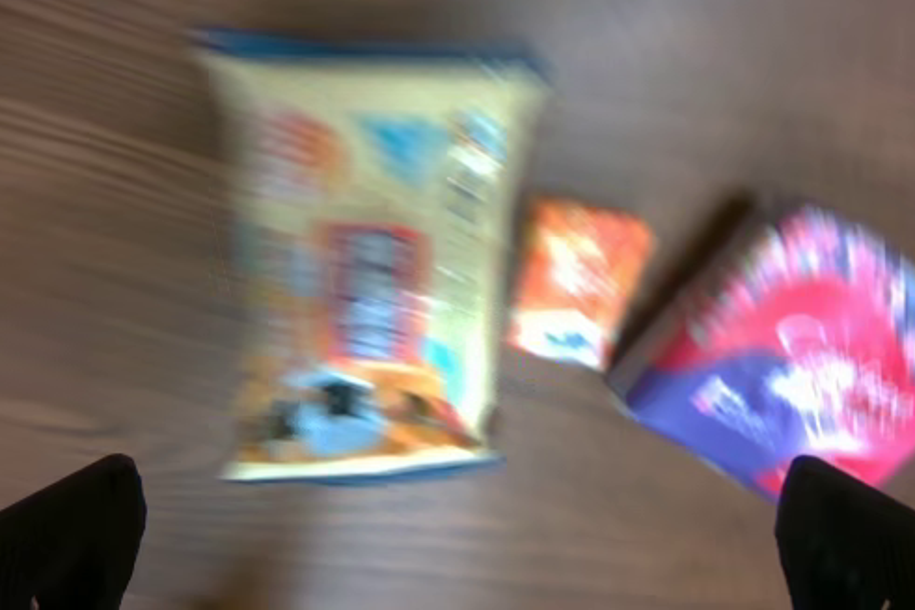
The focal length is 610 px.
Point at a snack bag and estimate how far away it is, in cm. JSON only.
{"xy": [379, 131], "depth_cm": 25.5}
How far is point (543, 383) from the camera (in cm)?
33.1
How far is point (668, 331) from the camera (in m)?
0.282
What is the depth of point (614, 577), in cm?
37.6
